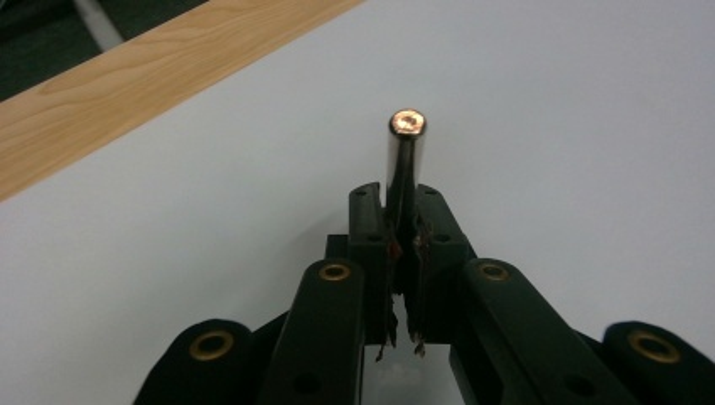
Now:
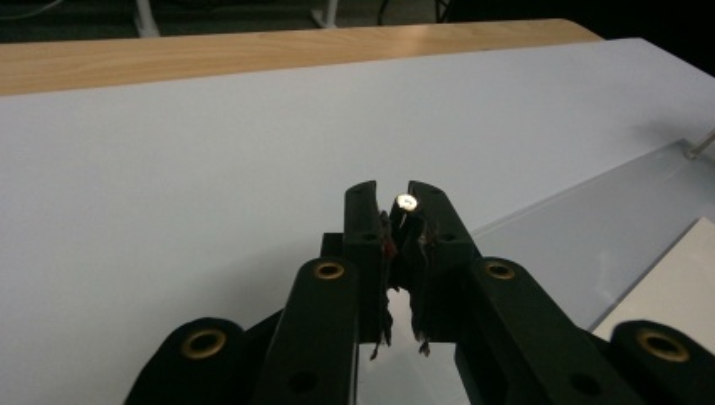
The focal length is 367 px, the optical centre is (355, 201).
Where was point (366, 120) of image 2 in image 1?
[147, 273]
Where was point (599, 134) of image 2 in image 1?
[622, 113]
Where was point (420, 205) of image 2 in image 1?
on the gripper
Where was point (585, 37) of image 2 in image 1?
out of view
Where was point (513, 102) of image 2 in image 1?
[446, 96]
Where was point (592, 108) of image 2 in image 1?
[609, 45]
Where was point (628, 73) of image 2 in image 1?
out of view
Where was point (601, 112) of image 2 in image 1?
[627, 46]
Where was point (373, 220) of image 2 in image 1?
on the gripper
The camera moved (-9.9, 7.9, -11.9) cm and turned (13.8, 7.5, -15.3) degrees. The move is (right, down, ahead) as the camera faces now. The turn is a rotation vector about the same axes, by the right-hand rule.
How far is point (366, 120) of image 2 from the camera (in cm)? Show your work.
Match in image 1: (147, 273)
Lens distortion: small
With the camera's turn undone = (147, 273) rotated by (-13.8, -7.5, 15.3) degrees = (35, 306)
Shift in x = 35 - 366 = -331 px
Pixels from centre = 35 - 355 = -320 px
Depth = (focal length * move right - pixels from centre * move ahead) / shift = (367 * (-9.9) - (-320) * (-11.9)) / (-331) = (-3633.3 - 3808) / (-331) = -7441.3 / (-331) = 22.5 cm
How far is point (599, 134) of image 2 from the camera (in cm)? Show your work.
Match in image 1: (622, 113)
Lens distortion: small
With the camera's turn undone = (622, 113) rotated by (-13.8, -7.5, 15.3) degrees = (555, 266)
Shift in y = 266 - 134 = 132 px
Pixels from centre = 266 - 201 = 65 px
Depth = (focal length * move down - pixels from centre * move ahead) / shift = (367 * 7.9 - 65 * (-11.9)) / 132 = (2899.3 - (-773.5)) / 132 = 3672.8 / 132 = 27.8 cm
